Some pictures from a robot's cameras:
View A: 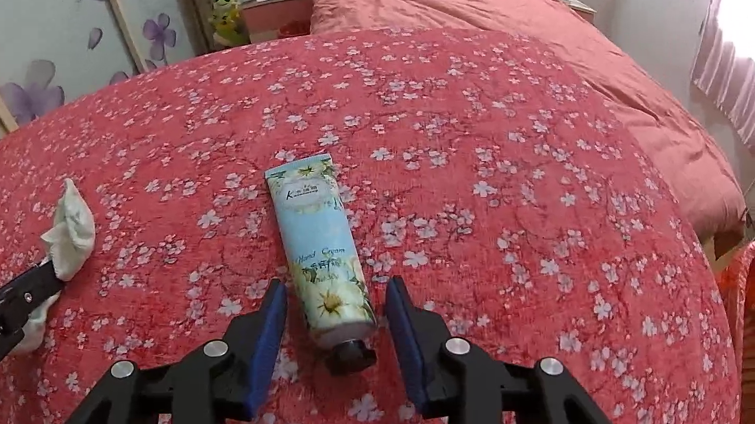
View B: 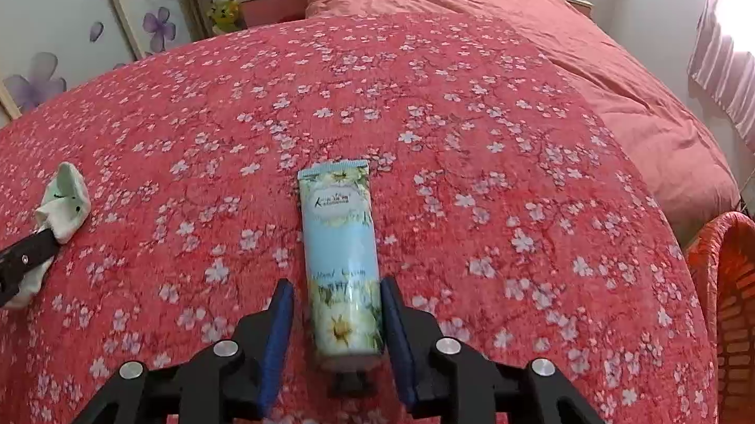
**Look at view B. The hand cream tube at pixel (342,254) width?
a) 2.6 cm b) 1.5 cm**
a)

